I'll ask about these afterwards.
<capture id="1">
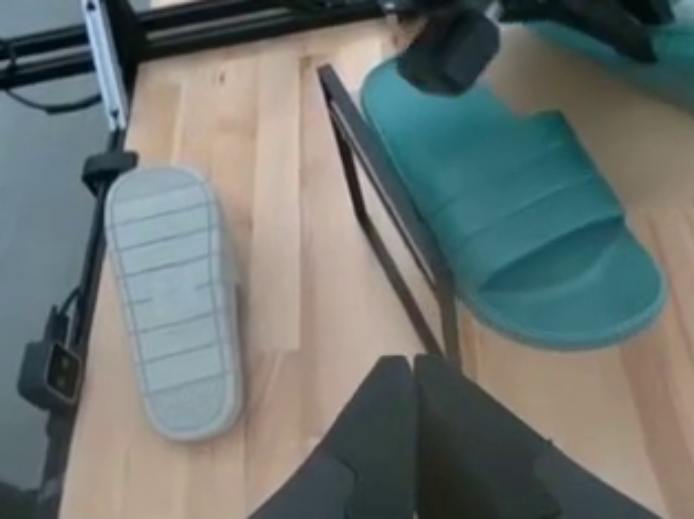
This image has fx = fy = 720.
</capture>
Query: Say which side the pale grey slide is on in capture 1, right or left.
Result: Left.
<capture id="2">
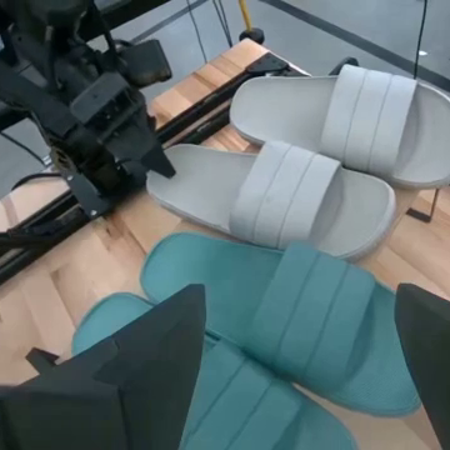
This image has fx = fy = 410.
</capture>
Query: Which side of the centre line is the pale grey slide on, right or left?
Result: Right.
